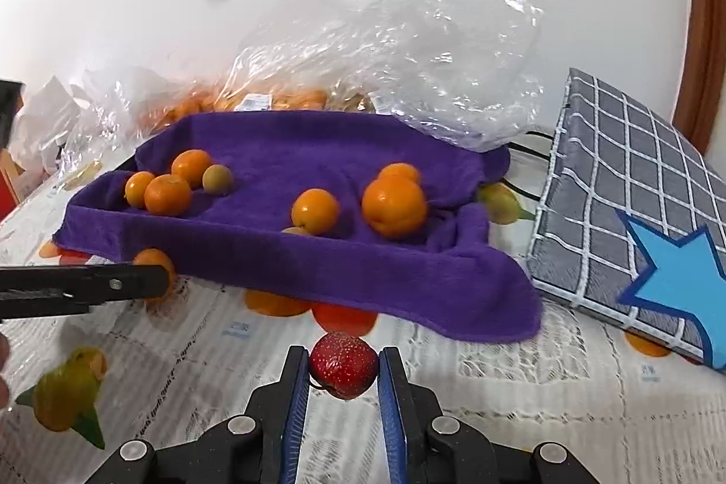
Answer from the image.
required jaw opening for the larger orange at x=392, y=200 (cm):
4.2
more remote of the purple towel and the grey checked cushion:
grey checked cushion
